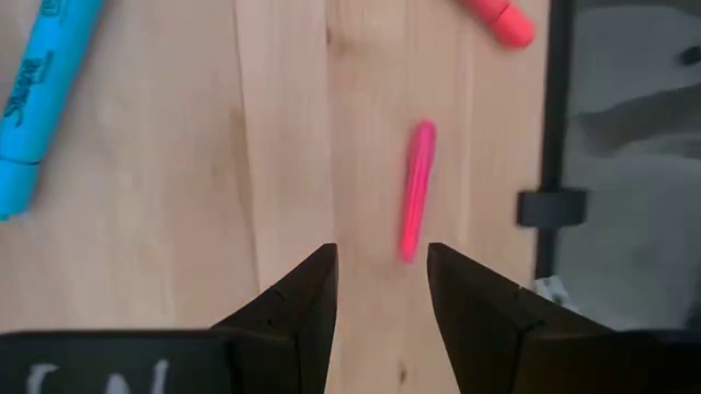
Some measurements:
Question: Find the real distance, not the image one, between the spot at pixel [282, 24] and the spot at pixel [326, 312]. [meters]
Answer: Looks like 0.162 m.

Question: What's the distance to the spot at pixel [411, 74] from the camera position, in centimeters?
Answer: Somewhere near 21.5 cm.

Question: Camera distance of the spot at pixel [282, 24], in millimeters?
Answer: Somewhere near 188 mm.

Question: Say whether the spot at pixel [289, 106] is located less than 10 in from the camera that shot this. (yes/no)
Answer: Yes.

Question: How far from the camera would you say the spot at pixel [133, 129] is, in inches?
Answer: Roughly 6.9 in from the viewpoint.

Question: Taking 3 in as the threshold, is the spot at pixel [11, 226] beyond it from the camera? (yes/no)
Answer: Yes.

